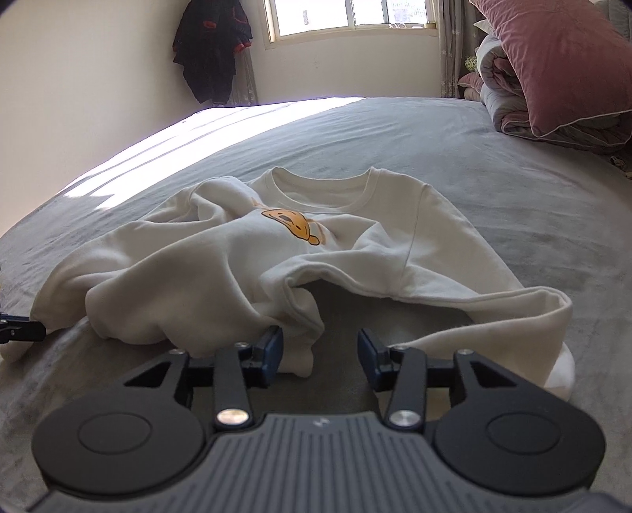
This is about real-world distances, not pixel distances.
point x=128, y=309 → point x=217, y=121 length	126.0 cm.
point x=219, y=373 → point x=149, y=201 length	52.4 cm.
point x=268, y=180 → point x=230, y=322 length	28.0 cm.
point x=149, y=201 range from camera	48.3 cm.
